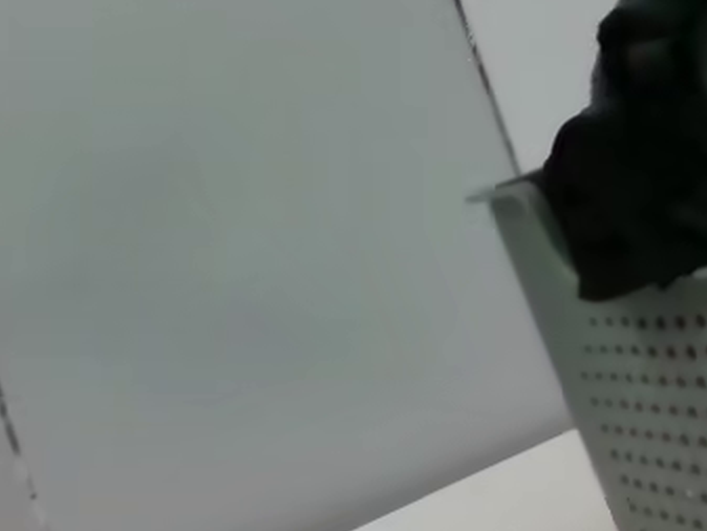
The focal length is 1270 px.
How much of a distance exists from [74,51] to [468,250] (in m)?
0.306

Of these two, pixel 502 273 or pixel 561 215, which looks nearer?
pixel 561 215

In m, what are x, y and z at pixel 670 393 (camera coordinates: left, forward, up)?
(-0.102, 0.430, -0.041)

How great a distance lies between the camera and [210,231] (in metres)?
0.813

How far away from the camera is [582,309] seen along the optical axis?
460 millimetres

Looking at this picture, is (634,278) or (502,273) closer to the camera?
(634,278)

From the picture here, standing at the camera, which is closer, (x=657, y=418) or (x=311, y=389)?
(x=657, y=418)

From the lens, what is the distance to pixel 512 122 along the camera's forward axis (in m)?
0.912

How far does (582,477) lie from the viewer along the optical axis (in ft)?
2.554

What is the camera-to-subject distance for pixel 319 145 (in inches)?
33.51

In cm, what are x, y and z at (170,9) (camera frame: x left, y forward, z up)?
(11.8, 81.2, 16.6)

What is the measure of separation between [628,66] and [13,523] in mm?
479

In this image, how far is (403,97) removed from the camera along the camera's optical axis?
0.882 metres

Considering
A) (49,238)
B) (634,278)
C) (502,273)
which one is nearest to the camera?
(634,278)

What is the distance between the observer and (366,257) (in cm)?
86.1

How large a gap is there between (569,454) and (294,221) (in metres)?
0.229

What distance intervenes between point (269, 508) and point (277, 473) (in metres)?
0.023

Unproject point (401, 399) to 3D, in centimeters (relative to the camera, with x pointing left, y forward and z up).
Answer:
(-3.2, 86.7, -9.0)

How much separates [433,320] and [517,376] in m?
0.076

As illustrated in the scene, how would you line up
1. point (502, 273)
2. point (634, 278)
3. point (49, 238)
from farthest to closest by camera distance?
point (502, 273)
point (49, 238)
point (634, 278)

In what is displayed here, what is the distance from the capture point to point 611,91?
0.442 metres

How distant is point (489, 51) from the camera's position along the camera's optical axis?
907 millimetres

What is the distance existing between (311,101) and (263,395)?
0.652ft
